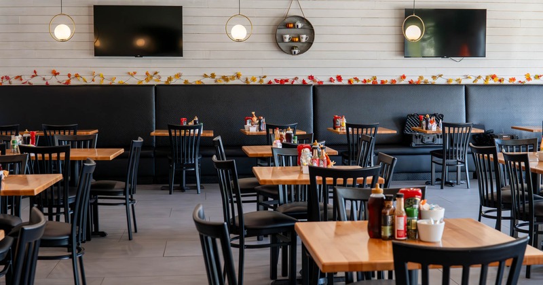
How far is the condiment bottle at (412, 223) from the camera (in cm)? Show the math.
Edge pixels: (412, 207), (413, 239)
Physical size: about 13.8 cm
Size in pixels = sqrt((413 - 412)^2 + (239 - 207)^2) = 32 px
Focal length: about 610 px
Distance = focal length * physical size / size in pixels = 610 * 13.8 / 32 = 263.1 cm
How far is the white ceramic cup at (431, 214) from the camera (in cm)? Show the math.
Edge pixels: (420, 213), (444, 213)
Physical size: about 10.1 cm
Size in pixels = 444 - 420 = 24 px
Distance = focal length * physical size / size in pixels = 610 * 10.1 / 24 = 256.7 cm
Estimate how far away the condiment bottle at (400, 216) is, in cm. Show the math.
Edge pixels: (399, 192), (399, 240)
Physical size: about 19.9 cm
Size in pixels = 240 - 192 = 48 px
Distance = focal length * physical size / size in pixels = 610 * 19.9 / 48 = 252.9 cm
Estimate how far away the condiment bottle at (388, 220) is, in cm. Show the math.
Edge pixels: (389, 194), (386, 240)
Physical size: about 19.2 cm
Size in pixels = sqrt((389 - 386)^2 + (240 - 194)^2) = 46 px
Distance = focal length * physical size / size in pixels = 610 * 19.2 / 46 = 254.6 cm
